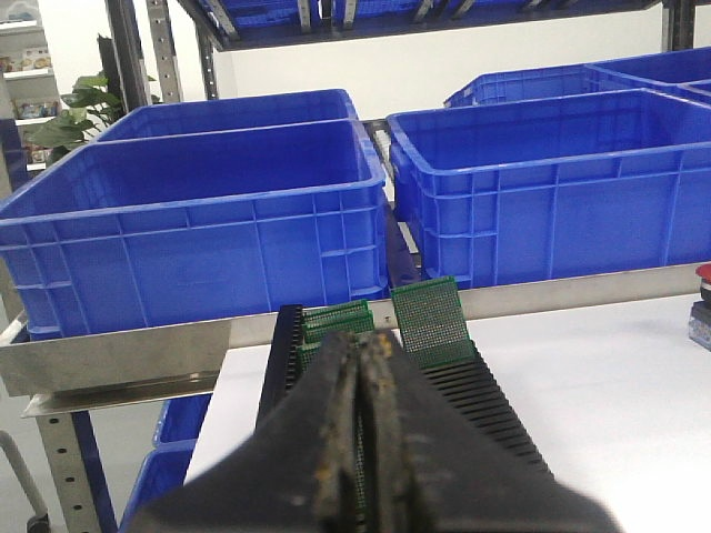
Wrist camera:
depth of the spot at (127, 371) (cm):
63
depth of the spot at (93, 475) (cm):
82
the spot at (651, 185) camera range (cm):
61
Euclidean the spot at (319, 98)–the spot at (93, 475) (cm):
78
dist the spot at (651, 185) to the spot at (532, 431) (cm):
33
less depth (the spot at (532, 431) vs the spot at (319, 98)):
spot at (532, 431)
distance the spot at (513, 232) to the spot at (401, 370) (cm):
55
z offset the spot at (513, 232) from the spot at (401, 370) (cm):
52
